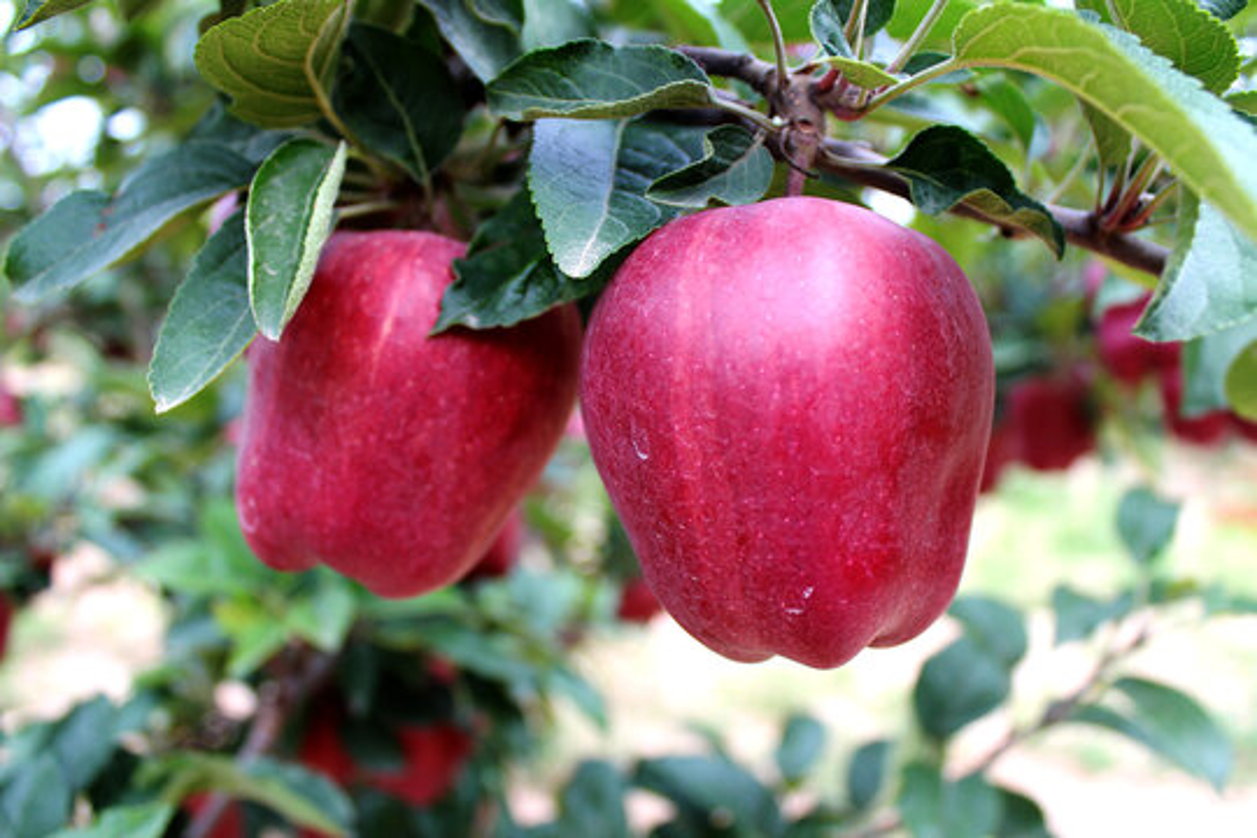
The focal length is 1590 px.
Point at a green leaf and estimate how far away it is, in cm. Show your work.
Pixel: (597, 82)
Edges: (487, 87), (706, 77)
Size in the image = sqrt((706 - 487)**2 + (87 - 77)**2) = 219 px
Physical size ~ 4.0 cm
Depth = focal length * physical size / size in the image = 1590 * 4.0 / 219 = 29.0 cm
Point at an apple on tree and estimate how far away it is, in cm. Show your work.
Pixel: (790, 427)
Edges: (757, 203), (832, 664)
Size in the image = sqrt((832 - 757)**2 + (664 - 203)**2) = 467 px
Physical size ~ 8.1 cm
Depth = focal length * physical size / size in the image = 1590 * 8.1 / 467 = 27.6 cm
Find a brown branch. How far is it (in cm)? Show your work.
Pixel: (899, 187)
Edges: (680, 47), (1160, 271)
Size in the image = sqrt((1160 - 680)**2 + (271 - 47)**2) = 530 px
Physical size ~ 10.6 cm
Depth = focal length * physical size / size in the image = 1590 * 10.6 / 530 = 31.8 cm
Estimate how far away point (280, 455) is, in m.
0.33
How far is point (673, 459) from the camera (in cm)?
27.9
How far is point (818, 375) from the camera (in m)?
0.27
